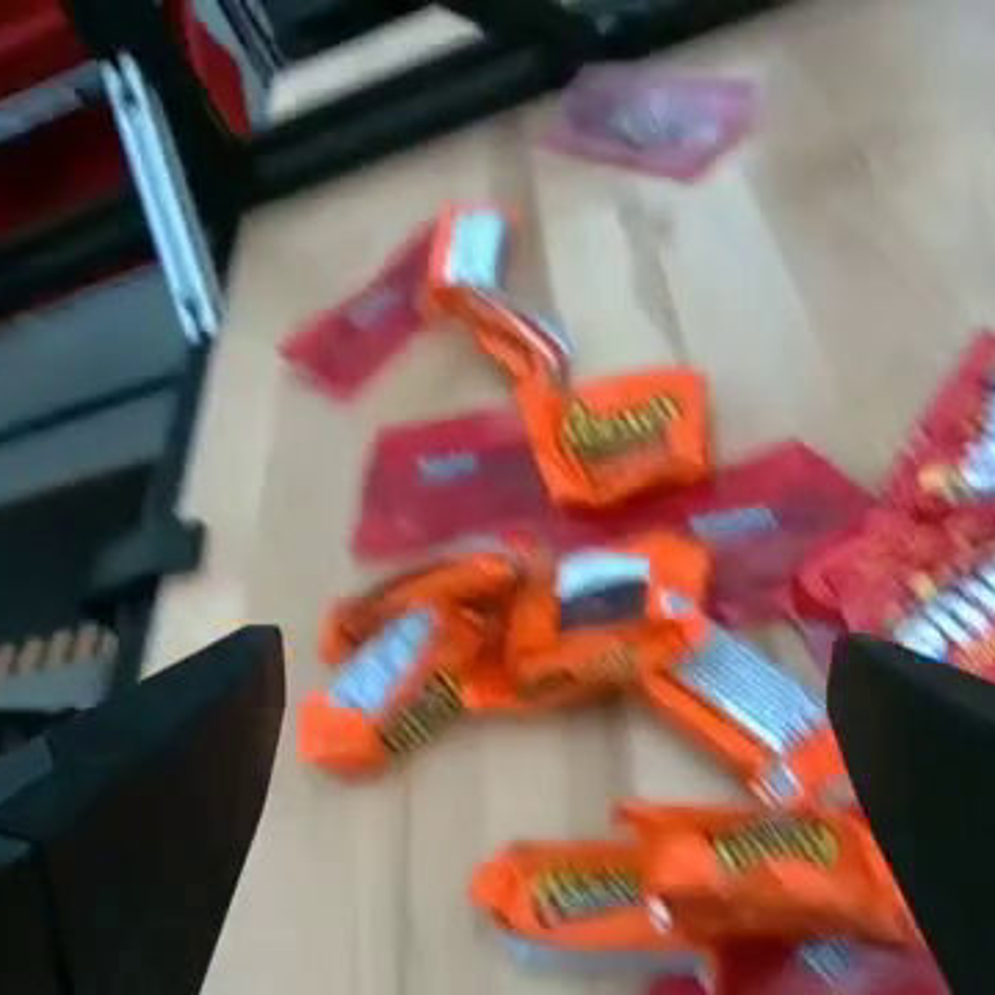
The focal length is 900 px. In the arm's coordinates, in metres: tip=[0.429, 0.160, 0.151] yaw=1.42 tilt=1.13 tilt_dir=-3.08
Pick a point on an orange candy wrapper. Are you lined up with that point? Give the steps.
Orange candy wrapper: at (778, 872)
Spot straight below the gripper: (768, 949)
Error right in the image ≈ 0.007 m
Error up in the image ≈ 0.014 m
Image right, in the arm's axes = (cos(yaw), sin(yaw)) = (cos(1.42), sin(1.42)) = (0.150, 0.989)
Image up, in the arm's axes = (-sin(yaw), cos(yaw)) = (-0.989, 0.150)
Move = error right × image right + error up × image up = 0.007 × (0.150, 0.989) + 0.014 × (-0.989, 0.150) = (-0.013, 0.009) m
Target = tip + move = (0.429, 0.160) + (-0.013, 0.009) = (0.416, 0.169) m
Length of the move = √((-0.013)² + 0.009²) = 0.016 m
Lined up (within 0.02 m)? 0.016 < 0.02, so yes
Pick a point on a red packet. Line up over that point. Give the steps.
Red packet: at (653, 122)
Spot straight below the gripper: (768, 949)
Error right in the image ≈ 0.024 m (measured parallel to the ground, though from here the point appears left of the landing spot)
Error up in the image ≈ 0.389 m
Image right, in the arm's axes = (cos(yaw), sin(yaw)) = (cos(1.42), sin(1.42)) = (0.150, 0.989)
Image up, in the arm's axes = (-sin(yaw), cos(yaw)) = (-0.989, 0.150)
Move = error right × image right + error up × image up = 0.024 × (0.150, 0.989) + 0.389 × (-0.989, 0.150) = (-0.381, 0.082) m
Target = tip + move = (0.429, 0.160) + (-0.381, 0.082) = (0.048, 0.242) m
Length of the move = √((-0.381)² + 0.082²) = 0.390 m
Lined up before the move (within 0.02 m)? 0.390 ≥ 0.02, so no
